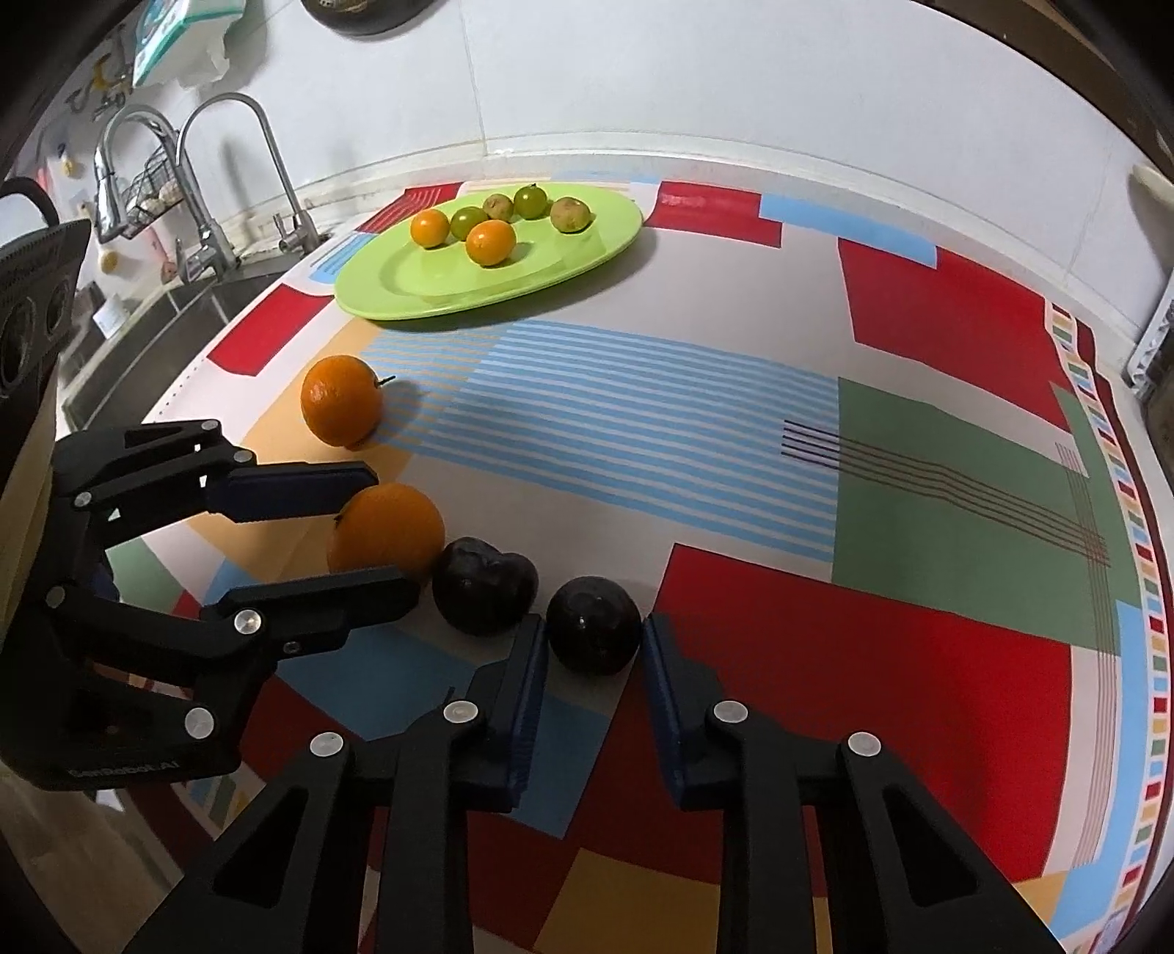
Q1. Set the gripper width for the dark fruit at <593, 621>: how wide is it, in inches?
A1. About 1.0 inches across.

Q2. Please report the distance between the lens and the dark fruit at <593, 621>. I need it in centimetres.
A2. About 10.8 centimetres from the camera.

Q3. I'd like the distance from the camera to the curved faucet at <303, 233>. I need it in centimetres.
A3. About 37.5 centimetres.

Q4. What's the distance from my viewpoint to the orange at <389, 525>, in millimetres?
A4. Looks like 117 millimetres.

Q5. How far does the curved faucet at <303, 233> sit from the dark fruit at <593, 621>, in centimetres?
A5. About 55.1 centimetres, straight-line.

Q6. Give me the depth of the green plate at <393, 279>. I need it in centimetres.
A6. Approximately 26.3 centimetres.

